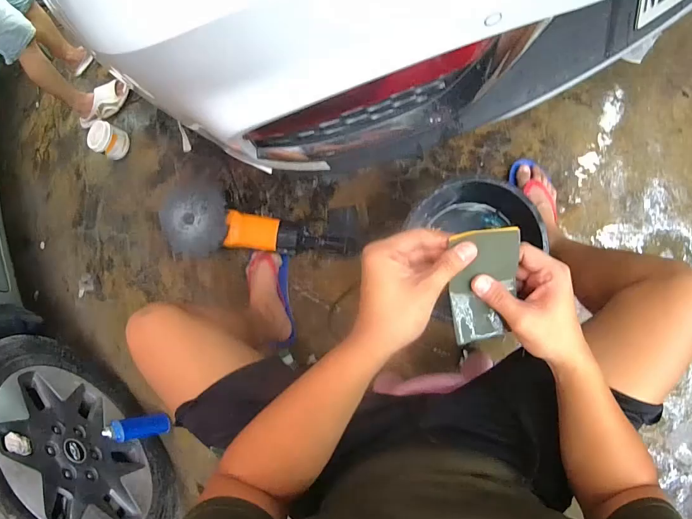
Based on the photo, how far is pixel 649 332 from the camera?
1.159 ft

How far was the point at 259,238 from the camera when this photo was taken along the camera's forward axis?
0.87 metres

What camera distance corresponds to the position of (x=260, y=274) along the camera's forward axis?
889 mm

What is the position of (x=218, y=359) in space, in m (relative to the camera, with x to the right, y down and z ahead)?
(-0.167, 0.130, 0.475)

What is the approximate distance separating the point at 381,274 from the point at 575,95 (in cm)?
83.1

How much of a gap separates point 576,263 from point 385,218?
45.2 cm

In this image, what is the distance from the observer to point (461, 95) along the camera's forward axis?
1.362 feet

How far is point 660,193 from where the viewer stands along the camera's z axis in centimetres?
73.3

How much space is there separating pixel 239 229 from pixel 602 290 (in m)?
0.75

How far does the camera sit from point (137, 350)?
45.7 centimetres

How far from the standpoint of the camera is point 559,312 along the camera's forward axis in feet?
1.07

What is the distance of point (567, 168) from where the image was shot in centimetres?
81.1

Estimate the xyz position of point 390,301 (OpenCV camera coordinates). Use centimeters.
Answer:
(3.9, 3.8, 34.4)

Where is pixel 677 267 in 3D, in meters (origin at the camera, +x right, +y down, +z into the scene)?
(0.439, 0.023, 0.383)

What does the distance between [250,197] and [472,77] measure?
73.2 centimetres

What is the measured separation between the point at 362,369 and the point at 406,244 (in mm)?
124

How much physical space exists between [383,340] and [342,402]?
3.03 inches

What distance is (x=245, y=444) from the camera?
0.35m
